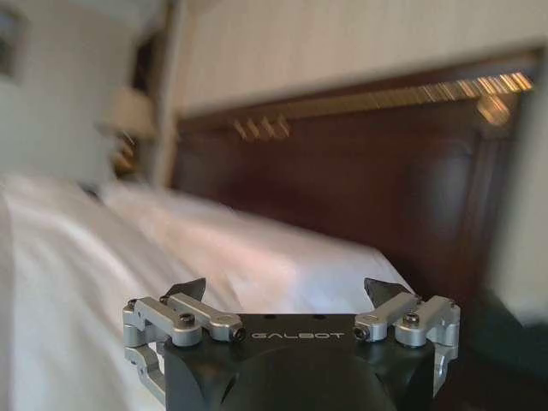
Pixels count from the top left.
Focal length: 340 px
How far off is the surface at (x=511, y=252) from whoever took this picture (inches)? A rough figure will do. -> 29 inches
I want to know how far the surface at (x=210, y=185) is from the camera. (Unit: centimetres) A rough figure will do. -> 179 centimetres
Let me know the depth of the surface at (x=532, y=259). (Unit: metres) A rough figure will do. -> 0.72 metres
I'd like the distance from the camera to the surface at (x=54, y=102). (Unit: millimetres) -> 3230 millimetres
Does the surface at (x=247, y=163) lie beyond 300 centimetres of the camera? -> no
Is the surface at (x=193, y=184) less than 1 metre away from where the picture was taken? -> no
